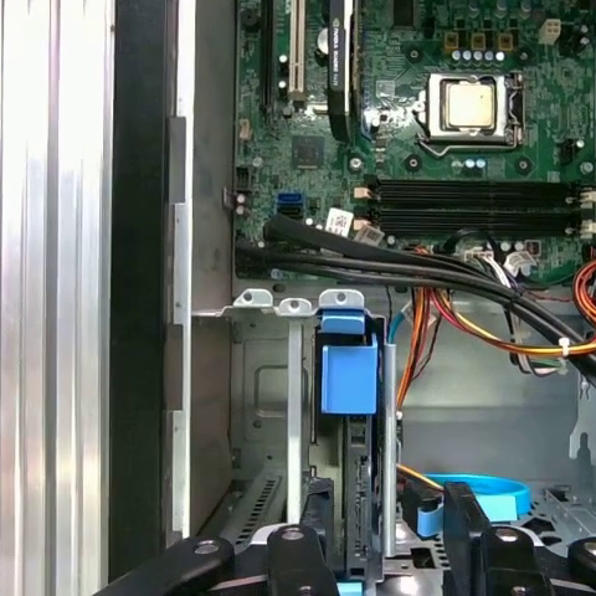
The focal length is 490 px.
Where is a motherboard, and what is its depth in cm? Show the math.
Position in the image: (404, 123)
Edges: (237, 141), (595, 141)
Size in the image = 595 − 237 = 358 px
Real size ≈ 24.6 cm
Depth = focal length × real size / size in the image = 490 × 24.6 / 358 = 33.7 cm
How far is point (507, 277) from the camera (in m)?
0.291
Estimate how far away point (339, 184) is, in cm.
33.4
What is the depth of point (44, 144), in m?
0.348
